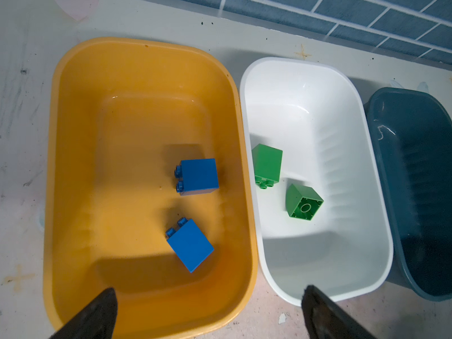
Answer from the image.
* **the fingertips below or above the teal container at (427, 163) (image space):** below
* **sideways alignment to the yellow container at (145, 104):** 7.5 cm left
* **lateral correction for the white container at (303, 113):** right
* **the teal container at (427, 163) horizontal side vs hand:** right
